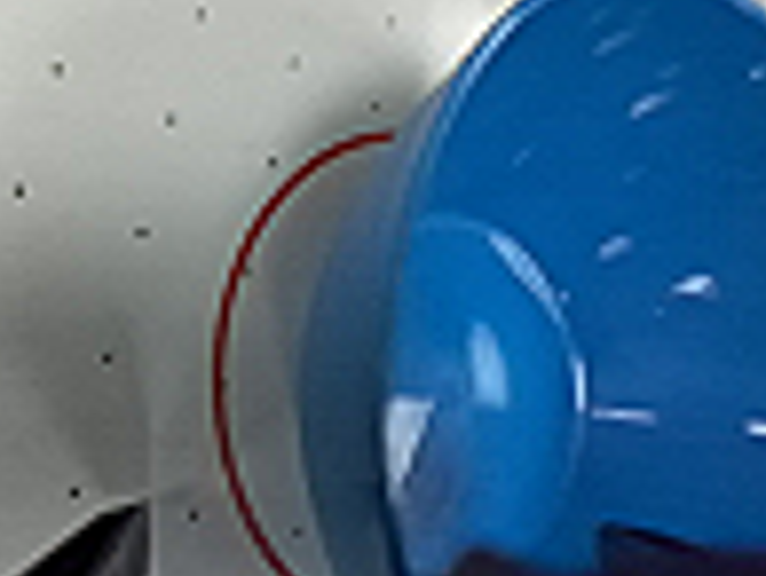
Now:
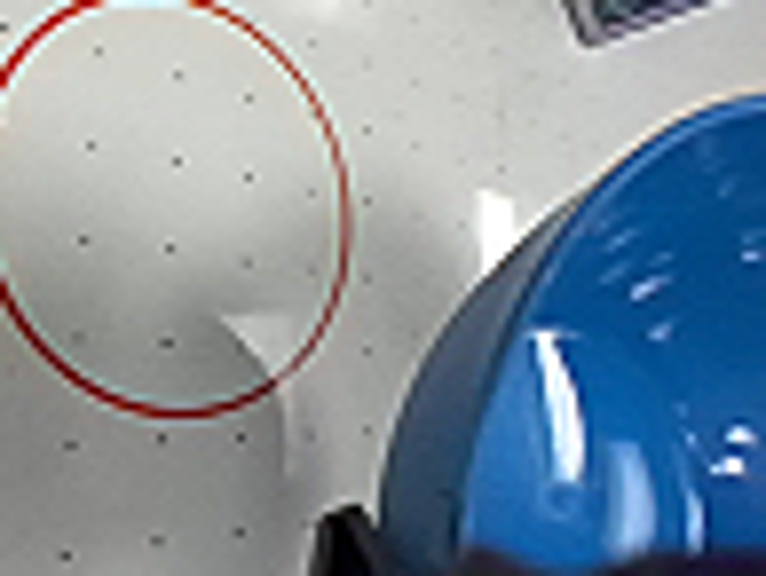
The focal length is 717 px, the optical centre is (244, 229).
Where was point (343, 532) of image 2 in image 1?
on the gripper
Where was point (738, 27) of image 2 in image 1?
out of view
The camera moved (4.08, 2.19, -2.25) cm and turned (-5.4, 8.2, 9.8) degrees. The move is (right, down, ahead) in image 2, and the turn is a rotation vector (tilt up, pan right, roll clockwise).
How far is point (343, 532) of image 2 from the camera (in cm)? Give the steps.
Match in image 1: it moves with the camera, so can't triangulate
Depth by eye ≈ 12.1 cm
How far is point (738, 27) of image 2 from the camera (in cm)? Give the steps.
Match in image 1: out of view, so can't triangulate
Depth by eye ≈ 50.2 cm
